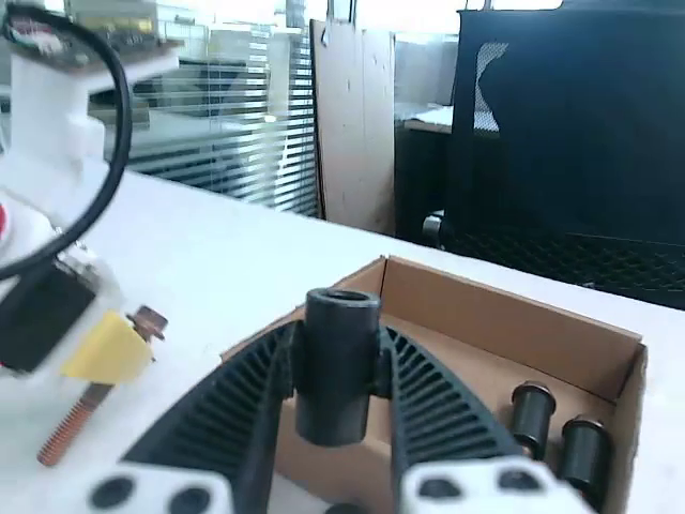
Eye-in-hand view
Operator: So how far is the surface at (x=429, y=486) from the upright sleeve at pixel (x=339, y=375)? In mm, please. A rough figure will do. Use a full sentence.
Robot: The surface at (x=429, y=486) and the upright sleeve at pixel (x=339, y=375) sit about 49 mm from each other.
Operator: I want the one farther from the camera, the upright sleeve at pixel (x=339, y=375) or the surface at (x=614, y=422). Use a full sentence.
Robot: Of the pair the upright sleeve at pixel (x=339, y=375) and the surface at (x=614, y=422), the one farther out is the surface at (x=614, y=422).
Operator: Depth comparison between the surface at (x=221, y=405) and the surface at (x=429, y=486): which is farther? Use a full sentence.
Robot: Of the surface at (x=221, y=405) and the surface at (x=429, y=486), the one sitting further away is the surface at (x=221, y=405).
